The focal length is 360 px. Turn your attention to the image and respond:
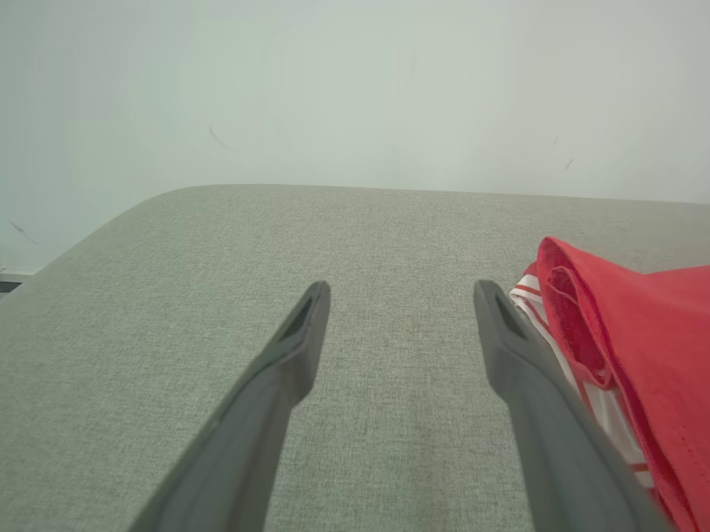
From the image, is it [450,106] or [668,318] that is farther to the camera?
[450,106]

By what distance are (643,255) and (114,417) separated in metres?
0.403

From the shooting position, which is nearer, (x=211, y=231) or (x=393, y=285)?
(x=393, y=285)

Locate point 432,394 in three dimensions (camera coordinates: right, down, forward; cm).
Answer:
(4.3, 7.2, 19.2)

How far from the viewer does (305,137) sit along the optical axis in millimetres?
606

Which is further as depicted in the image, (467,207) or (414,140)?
(414,140)

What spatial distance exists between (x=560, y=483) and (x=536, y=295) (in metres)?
0.190

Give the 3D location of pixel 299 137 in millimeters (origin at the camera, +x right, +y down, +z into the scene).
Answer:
(-89, -209, 608)

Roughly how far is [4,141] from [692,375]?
976 millimetres

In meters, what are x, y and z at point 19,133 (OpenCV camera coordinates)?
(-0.577, -0.229, 0.664)

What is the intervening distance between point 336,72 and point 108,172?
447mm

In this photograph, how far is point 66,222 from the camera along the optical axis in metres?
0.747

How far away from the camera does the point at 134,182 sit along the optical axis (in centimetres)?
68.7

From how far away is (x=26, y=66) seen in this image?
60.4 centimetres

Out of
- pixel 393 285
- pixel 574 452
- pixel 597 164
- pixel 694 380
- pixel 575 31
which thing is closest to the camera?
pixel 574 452

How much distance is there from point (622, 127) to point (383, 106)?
38.1 cm

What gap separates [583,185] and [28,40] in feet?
2.997

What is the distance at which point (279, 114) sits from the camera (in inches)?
23.37

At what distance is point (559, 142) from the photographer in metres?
0.551

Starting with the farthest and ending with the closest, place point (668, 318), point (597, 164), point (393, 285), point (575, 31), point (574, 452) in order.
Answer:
point (597, 164) > point (575, 31) > point (393, 285) > point (668, 318) > point (574, 452)

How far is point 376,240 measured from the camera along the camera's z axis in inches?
12.87

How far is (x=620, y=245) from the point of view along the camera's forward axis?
0.303 m

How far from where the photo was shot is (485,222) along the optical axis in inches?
13.74
